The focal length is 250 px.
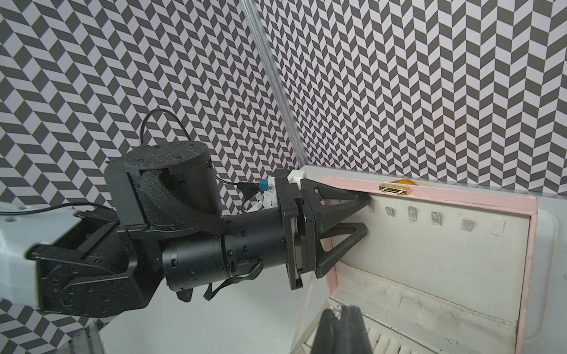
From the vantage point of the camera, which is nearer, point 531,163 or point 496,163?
point 531,163

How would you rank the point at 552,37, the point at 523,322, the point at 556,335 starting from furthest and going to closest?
the point at 552,37
the point at 556,335
the point at 523,322

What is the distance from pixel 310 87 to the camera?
0.76m

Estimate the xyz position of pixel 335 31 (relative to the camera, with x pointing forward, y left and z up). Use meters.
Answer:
(0.600, -0.136, 0.343)

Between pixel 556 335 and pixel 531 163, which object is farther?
pixel 531 163

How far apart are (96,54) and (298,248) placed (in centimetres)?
62.5

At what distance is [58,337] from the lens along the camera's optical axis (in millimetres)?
628

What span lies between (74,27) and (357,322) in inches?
28.94

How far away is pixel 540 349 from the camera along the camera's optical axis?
256 millimetres

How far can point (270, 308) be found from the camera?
1.528ft

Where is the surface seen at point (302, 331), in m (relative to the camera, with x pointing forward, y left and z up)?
(0.404, -0.035, -0.237)

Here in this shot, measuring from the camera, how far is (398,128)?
1.968 feet

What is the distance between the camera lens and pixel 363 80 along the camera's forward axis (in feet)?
2.01

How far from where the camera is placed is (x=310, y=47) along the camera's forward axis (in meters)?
0.69

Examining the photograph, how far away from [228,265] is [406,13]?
0.54 m

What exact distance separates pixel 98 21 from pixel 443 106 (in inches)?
30.05

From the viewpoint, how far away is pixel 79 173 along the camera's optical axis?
0.61m

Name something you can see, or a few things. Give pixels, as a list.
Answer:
- jewelry chain [336, 313]
